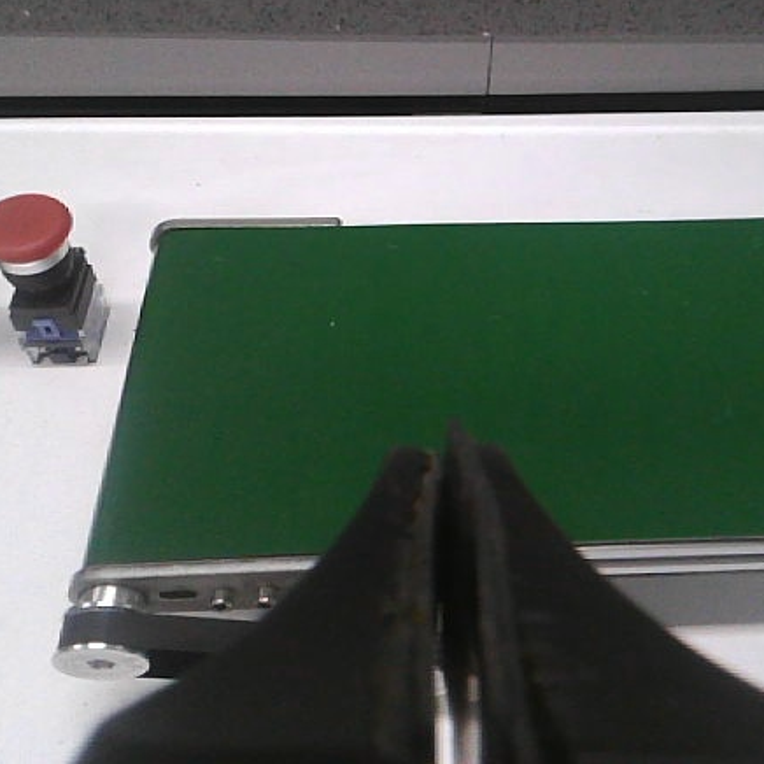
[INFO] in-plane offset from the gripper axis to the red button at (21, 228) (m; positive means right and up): [-0.17, -0.02]
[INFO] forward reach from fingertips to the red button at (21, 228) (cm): 25
